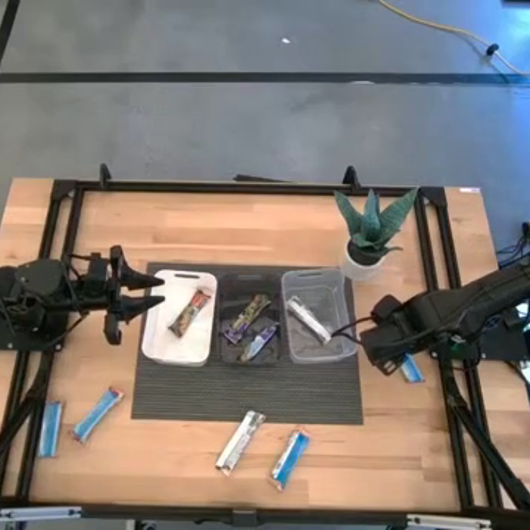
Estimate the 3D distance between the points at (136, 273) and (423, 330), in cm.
49.3
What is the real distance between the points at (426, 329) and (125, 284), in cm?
52.0
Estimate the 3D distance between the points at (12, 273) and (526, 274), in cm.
82.1
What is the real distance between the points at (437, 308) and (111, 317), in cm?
52.2
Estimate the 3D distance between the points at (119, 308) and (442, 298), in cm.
52.2
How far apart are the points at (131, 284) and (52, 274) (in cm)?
15.7
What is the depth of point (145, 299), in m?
0.813
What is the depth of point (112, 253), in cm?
84.5
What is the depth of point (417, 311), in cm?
74.6
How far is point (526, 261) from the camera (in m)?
0.692
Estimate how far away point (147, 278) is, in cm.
83.9
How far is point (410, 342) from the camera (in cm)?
77.5
